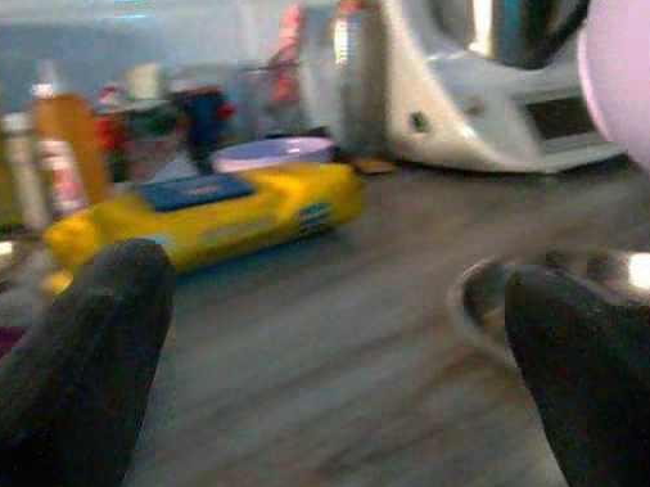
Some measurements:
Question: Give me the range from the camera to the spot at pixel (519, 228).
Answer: Approximately 45.5 cm.

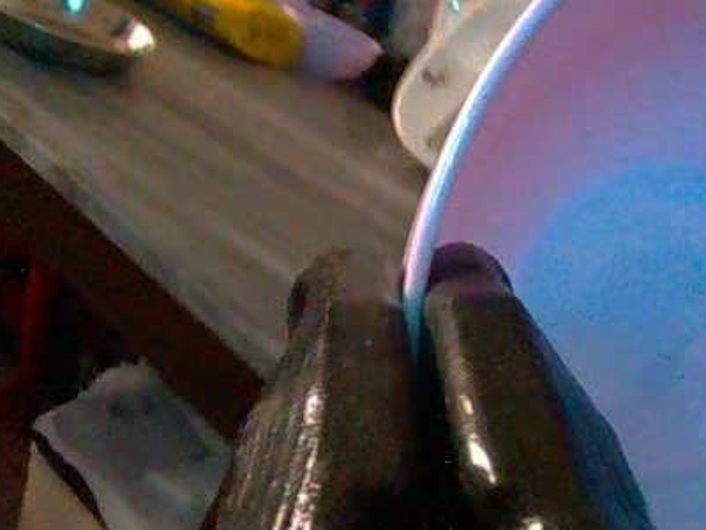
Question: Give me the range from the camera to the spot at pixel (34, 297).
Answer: Approximately 99.4 cm.

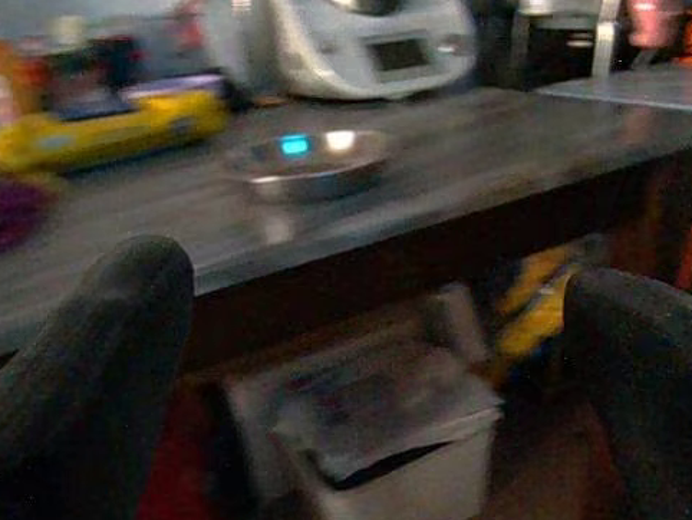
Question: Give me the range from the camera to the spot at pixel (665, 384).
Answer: Approximately 7.5 cm.

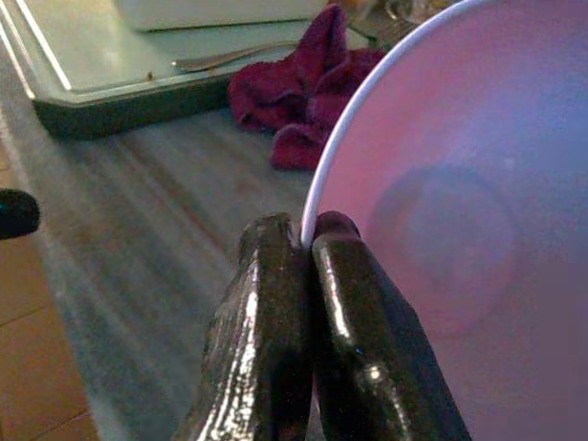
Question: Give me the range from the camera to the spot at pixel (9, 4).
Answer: Approximately 29.8 cm.

